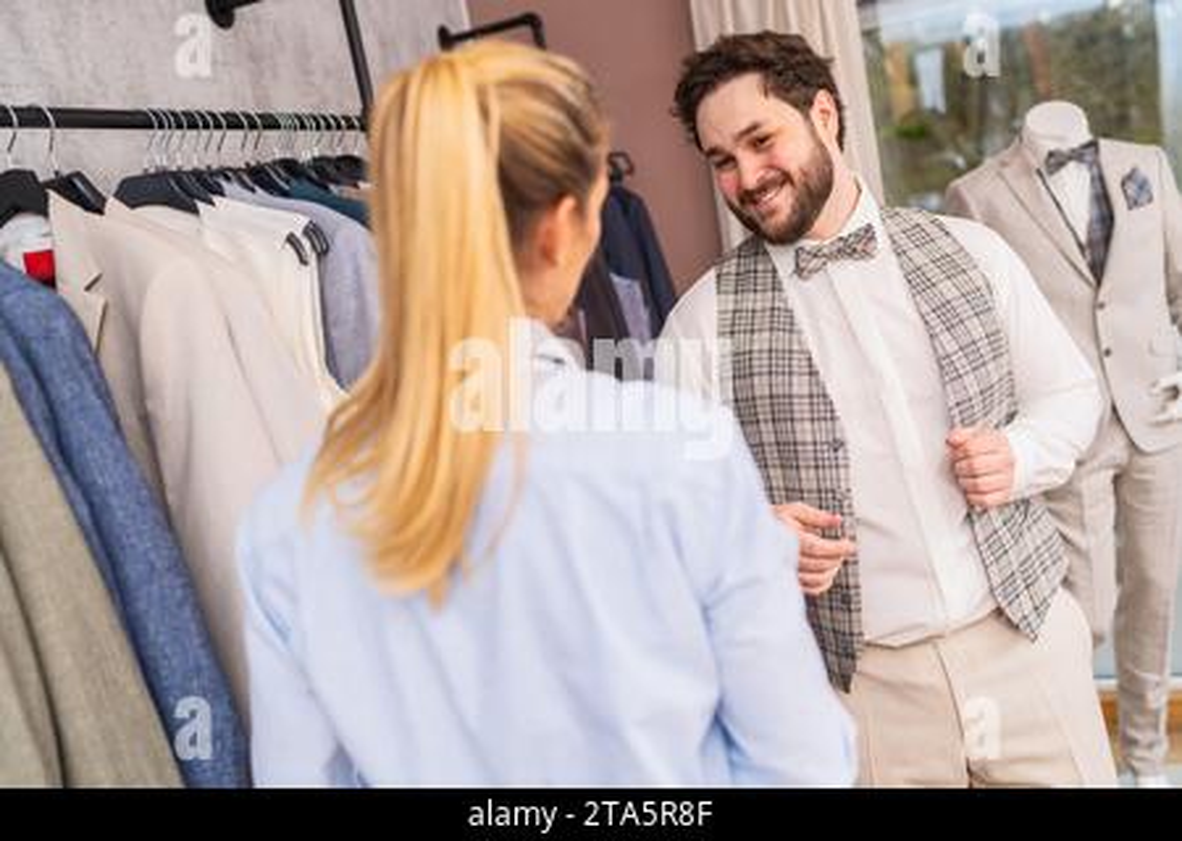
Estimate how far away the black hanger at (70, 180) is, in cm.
118.0
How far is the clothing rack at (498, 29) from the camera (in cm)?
231.4
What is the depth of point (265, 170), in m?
1.48
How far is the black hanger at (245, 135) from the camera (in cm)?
142.1
